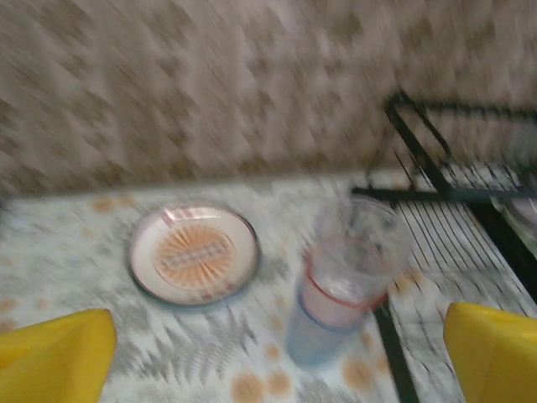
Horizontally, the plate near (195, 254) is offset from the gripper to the left.
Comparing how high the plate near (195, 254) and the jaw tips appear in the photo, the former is higher.
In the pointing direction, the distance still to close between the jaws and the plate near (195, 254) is 35.7 centimeters.
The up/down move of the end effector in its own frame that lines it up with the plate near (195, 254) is 22.8 centimeters down.
